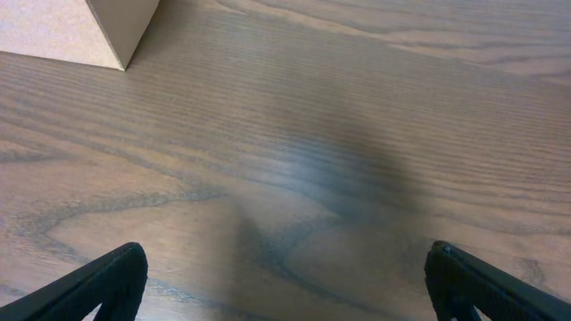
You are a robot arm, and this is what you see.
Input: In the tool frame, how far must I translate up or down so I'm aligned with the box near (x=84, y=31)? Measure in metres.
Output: Up: 0.069 m.
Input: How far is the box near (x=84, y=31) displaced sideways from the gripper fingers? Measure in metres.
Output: Left: 0.140 m.
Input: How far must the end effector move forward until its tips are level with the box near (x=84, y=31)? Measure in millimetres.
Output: 146 mm.
